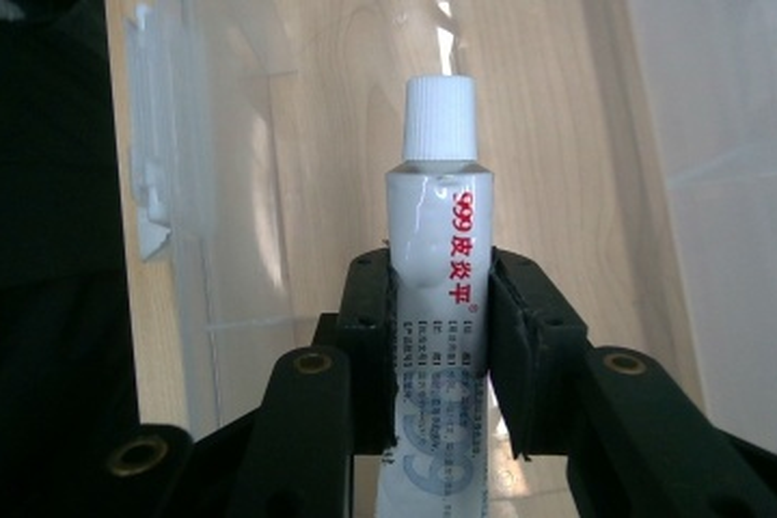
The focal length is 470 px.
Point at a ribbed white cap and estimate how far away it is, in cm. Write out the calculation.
Pixel: (439, 117)
Edge pixels: (440, 76), (440, 160)
Span in the image = 160 - 76 = 84 px
Real span: about 1.7 cm
Depth = focal length * real span / span in the image = 470 * 1.7 / 84 = 9.5 cm
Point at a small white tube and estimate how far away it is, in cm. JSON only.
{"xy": [437, 281], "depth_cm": 9.1}
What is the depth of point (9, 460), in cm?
20.1
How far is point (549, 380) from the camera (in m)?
0.074
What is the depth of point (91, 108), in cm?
23.5
